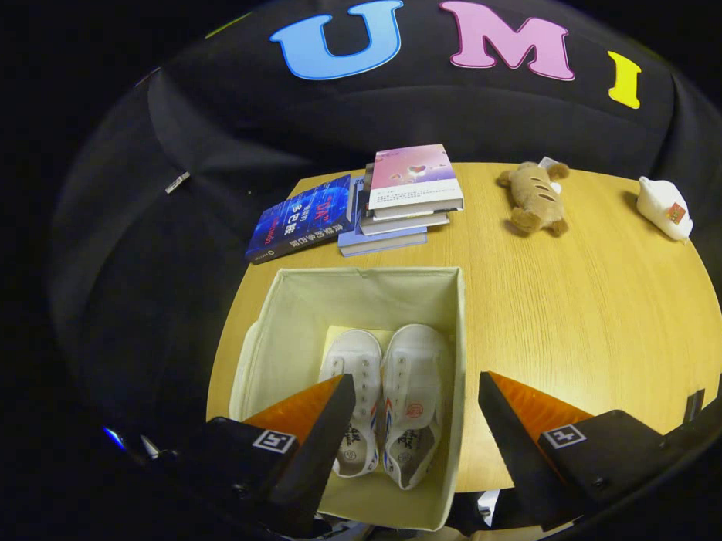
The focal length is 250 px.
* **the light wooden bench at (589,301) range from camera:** 27.3 centimetres.
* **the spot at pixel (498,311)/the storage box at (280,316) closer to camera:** The storage box at (280,316).
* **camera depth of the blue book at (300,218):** 51.1 centimetres.
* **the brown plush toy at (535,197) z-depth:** 36.5 centimetres.
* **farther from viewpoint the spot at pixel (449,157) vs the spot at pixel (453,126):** The spot at pixel (449,157).
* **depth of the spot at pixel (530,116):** 43.8 centimetres.
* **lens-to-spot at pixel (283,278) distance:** 27.2 centimetres.
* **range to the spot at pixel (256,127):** 62.6 centimetres.
